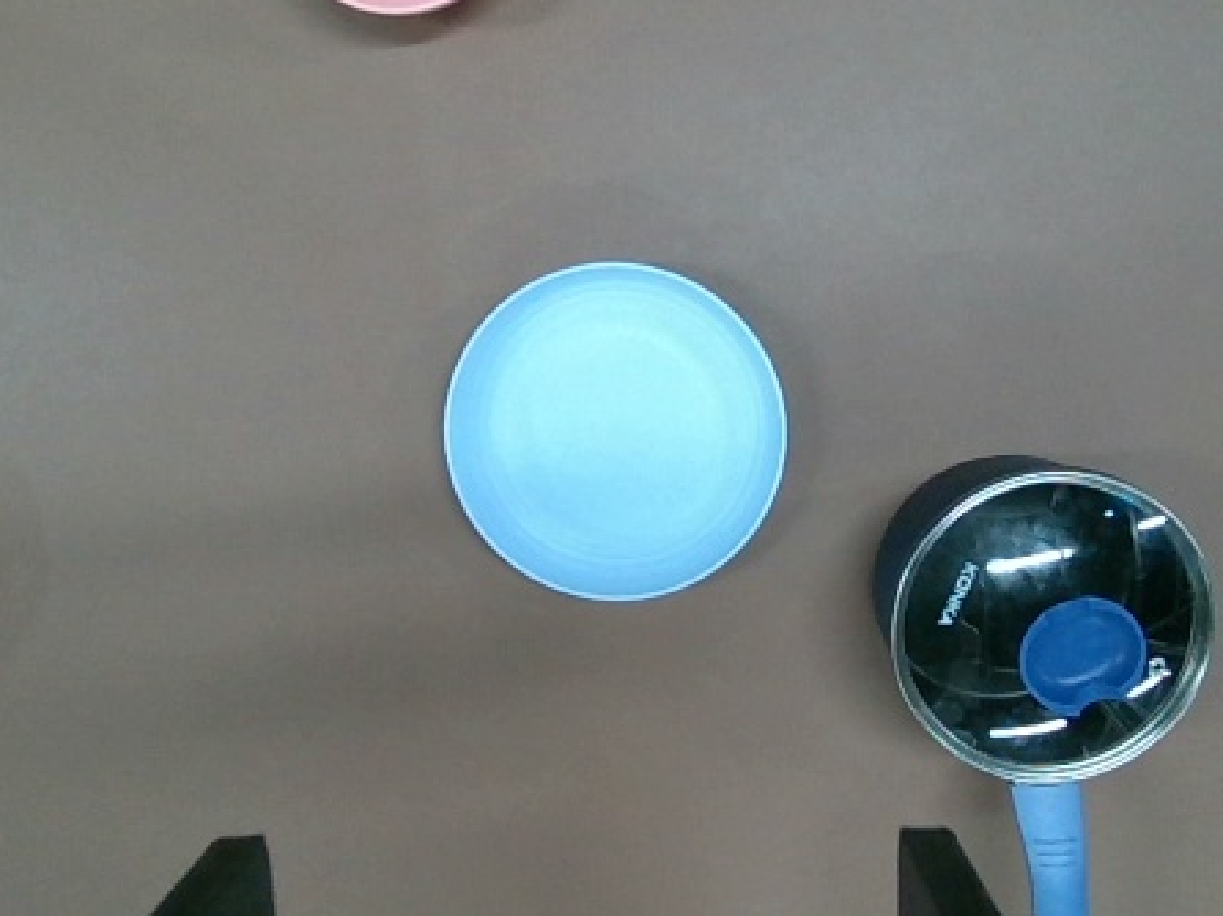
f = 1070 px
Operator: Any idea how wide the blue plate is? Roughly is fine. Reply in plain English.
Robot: Approximately 0.20 m.
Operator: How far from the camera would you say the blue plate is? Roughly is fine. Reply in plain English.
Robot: Looks like 0.64 m.
